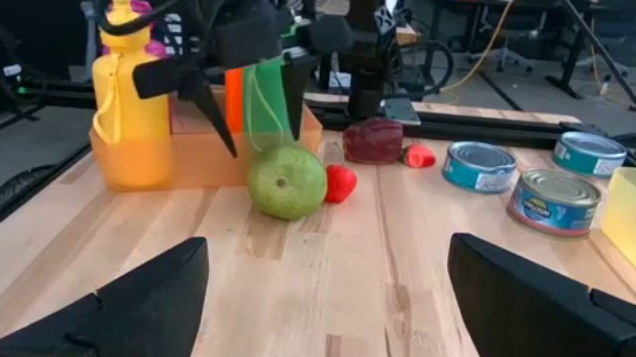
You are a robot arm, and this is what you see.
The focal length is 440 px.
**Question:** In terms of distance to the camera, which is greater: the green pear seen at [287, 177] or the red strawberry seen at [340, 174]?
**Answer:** The red strawberry is more distant.

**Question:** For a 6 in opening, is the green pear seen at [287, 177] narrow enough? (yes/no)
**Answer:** yes

